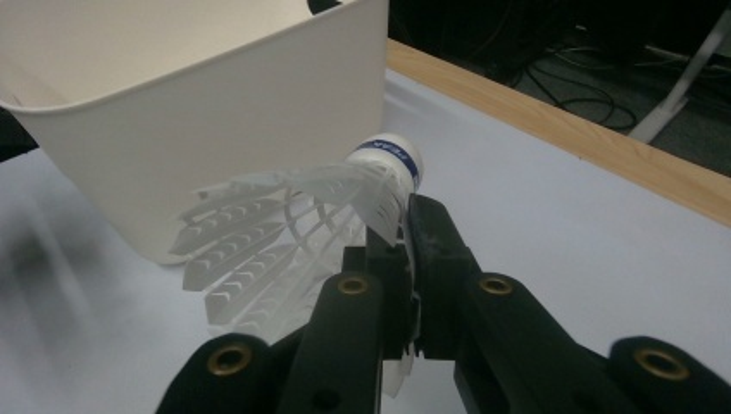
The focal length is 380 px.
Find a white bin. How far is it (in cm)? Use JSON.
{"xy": [171, 95], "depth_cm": 19.4}
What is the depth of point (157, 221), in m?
0.242
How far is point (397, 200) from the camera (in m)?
0.115
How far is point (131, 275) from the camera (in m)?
0.281
